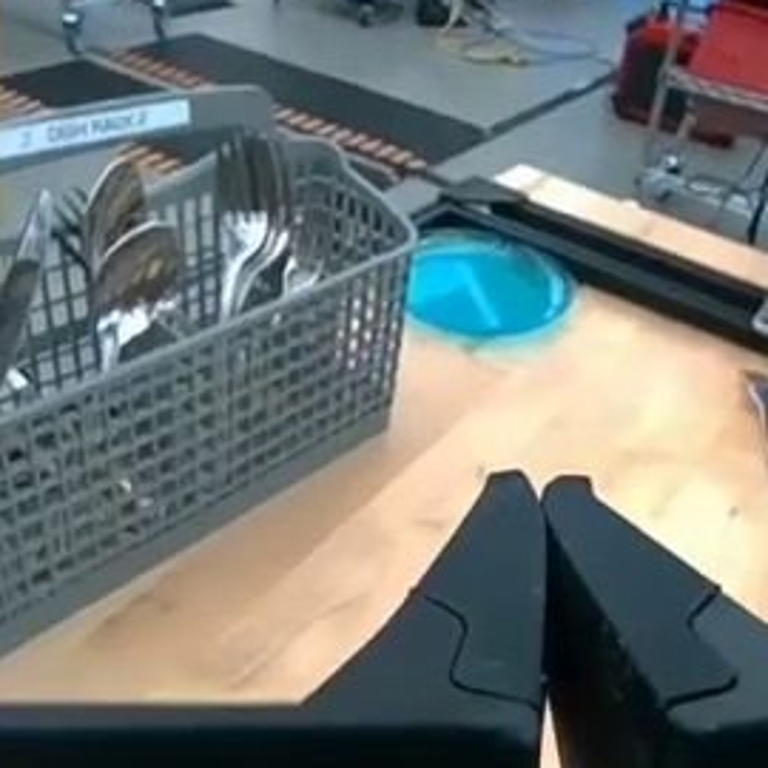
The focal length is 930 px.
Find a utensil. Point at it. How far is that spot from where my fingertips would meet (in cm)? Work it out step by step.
Where the fingertips would meet: pixel (542, 529), depth ≈ 11.0 cm
Utensil: pixel (143, 263), depth ≈ 43.1 cm
Ahead = object depth − fingertip depth = 43.1 − 11.0 = 32.1 cm
Right of the fingertips ≈ -15.7 cm
Down from the fingertips ≈ -6.8 cm
Total distance = √(ahead² + right² + down²) = √(32.1² + (-15.7)² + (-6.8)²) = 36.4 cm
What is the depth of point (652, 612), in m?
0.07
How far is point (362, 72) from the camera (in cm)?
345.4
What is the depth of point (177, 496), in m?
0.45
